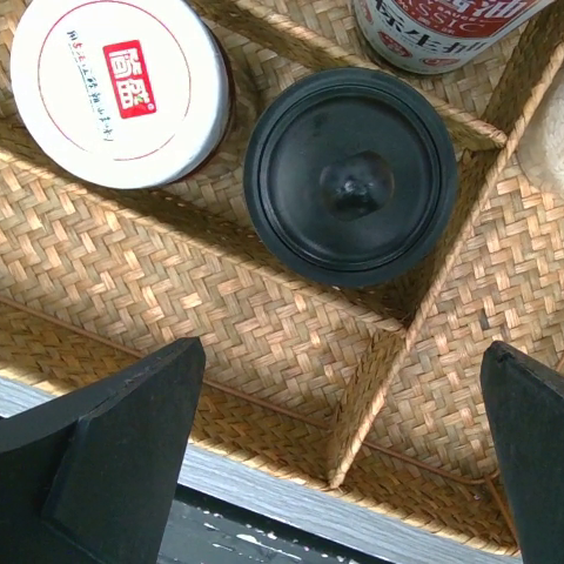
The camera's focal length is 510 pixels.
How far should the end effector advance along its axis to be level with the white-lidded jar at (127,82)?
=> 5.8 centimeters
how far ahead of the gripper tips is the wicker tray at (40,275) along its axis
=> 8.8 centimeters
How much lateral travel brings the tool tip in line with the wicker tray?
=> left 15.2 centimeters
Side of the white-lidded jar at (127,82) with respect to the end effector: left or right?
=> left
